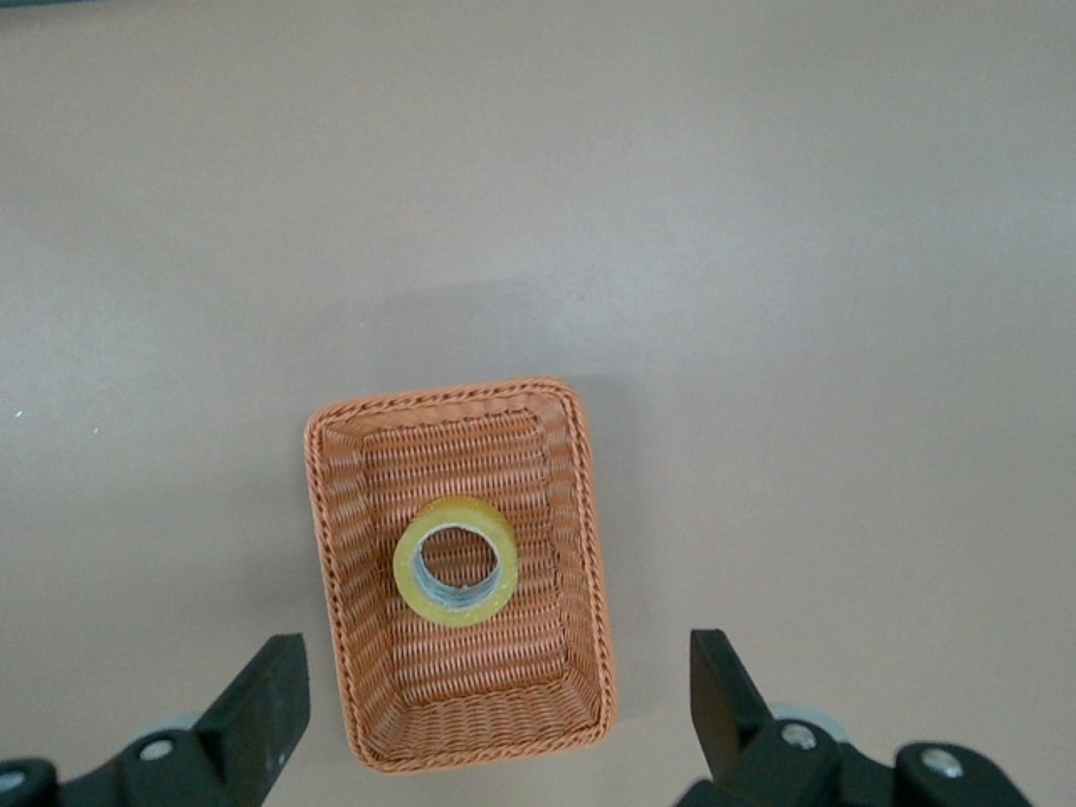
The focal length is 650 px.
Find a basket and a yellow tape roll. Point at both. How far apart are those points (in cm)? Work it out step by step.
Basket: pixel (513, 685), depth ≈ 64.3 cm
Yellow tape roll: pixel (449, 606), depth ≈ 58.4 cm
Gap in the image plane ≈ 11.1 cm
Depth gap = 64.3 - 58.4 = 5.9 cm
Straight-line distance = √(gap in the image plane² + depth gap²) = √(11.1² + 5.9²) = 12.6 cm
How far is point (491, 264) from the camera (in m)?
0.609
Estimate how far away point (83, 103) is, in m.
0.584
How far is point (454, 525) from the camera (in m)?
0.578
